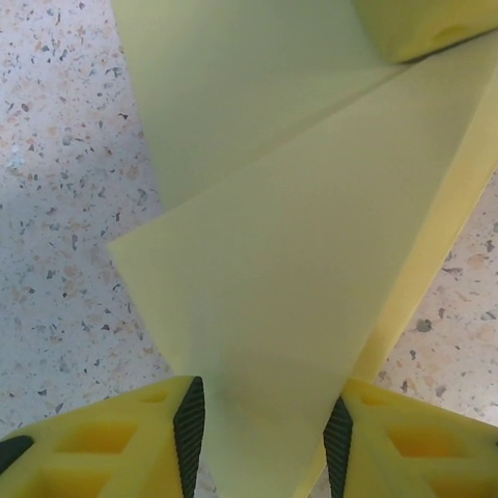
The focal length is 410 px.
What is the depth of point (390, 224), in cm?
10.3
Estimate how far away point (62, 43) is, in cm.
13.6
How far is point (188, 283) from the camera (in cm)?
11.7
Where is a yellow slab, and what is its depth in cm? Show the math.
Position in the image: (232, 77)
Edge pixels: (139, 104), (371, 46)
Size in pixels = sqrt((371 - 139)^2 + (104 - 46)^2) = 239 px
Actual size: about 7.1 cm
Distance from the camera = focal length * actual size / size in pixels = 410 * 7.1 / 239 = 12.2 cm
